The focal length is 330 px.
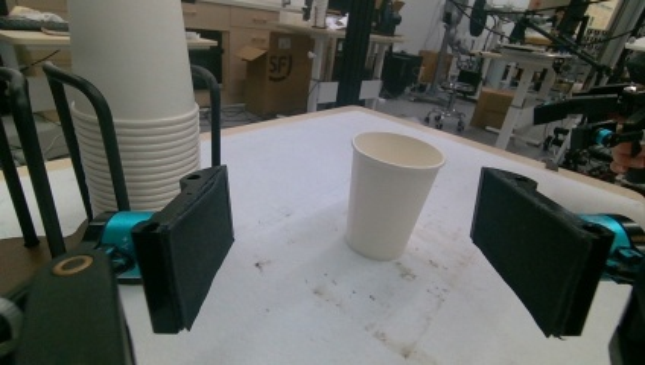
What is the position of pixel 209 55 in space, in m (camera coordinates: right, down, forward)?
(-0.912, -1.019, 2.641)

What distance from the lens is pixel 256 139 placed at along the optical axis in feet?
1.604

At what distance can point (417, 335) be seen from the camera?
8.35 inches

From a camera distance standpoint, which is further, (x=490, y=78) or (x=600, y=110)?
(x=490, y=78)

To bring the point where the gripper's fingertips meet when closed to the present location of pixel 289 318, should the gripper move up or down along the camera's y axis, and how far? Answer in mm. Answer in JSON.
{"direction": "down", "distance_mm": 80}

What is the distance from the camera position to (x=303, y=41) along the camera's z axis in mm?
2625

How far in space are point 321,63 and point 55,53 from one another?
1.479m

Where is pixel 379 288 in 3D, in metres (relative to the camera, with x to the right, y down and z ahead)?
(0.042, 0.079, 0.246)

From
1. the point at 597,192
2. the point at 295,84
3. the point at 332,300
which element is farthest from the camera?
the point at 295,84

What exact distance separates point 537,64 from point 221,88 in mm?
2301

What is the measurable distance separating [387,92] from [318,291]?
4.256m

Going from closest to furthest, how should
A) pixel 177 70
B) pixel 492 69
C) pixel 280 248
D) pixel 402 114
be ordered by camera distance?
pixel 177 70, pixel 280 248, pixel 402 114, pixel 492 69

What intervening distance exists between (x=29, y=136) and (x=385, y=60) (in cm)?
428.6

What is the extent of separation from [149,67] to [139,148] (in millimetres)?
48

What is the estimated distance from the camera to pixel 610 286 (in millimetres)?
285

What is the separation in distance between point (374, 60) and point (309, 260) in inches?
109.12

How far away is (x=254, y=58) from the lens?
2.463m

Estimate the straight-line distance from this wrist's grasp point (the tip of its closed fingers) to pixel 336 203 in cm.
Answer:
23.9

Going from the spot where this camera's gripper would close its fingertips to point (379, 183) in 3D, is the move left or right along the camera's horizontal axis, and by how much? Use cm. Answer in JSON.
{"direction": "right", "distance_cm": 3.2}

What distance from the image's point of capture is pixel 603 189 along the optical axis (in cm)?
49.3

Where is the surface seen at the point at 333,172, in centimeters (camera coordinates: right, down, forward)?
(1.4, -1.2, 41.9)

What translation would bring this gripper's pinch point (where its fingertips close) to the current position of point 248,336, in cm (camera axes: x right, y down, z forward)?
(-5.3, 8.4, 8.1)

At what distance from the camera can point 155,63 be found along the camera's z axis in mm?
190

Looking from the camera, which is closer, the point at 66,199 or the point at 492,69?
the point at 66,199

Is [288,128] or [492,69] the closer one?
[288,128]

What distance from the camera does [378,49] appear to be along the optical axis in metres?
2.723

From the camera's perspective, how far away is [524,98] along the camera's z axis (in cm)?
234.0
